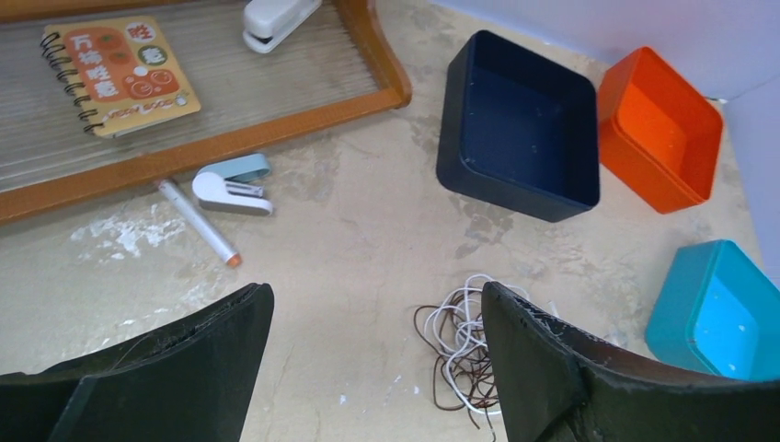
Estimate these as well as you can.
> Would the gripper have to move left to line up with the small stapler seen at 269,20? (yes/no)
Yes
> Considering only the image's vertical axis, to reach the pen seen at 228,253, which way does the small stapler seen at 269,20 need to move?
Down
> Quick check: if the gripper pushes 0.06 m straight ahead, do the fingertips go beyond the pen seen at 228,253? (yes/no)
No
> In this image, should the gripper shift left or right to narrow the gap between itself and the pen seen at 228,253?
Left
